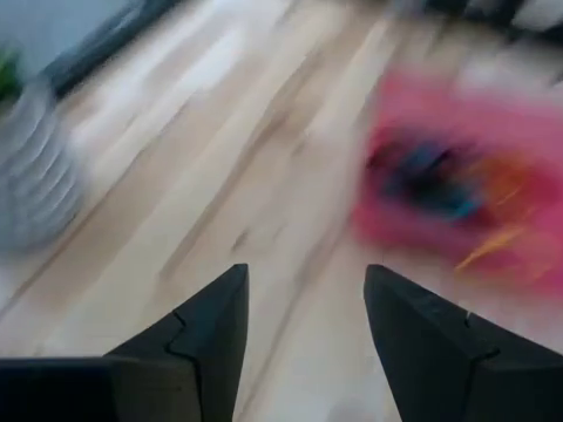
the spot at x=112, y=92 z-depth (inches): 18
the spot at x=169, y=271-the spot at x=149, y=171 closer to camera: spot at x=169, y=271
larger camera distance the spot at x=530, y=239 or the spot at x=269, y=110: spot at x=269, y=110
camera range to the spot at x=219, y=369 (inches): 3
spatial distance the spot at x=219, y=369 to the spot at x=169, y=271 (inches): 11
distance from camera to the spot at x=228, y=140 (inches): 17
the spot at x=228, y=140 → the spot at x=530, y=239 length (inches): 13
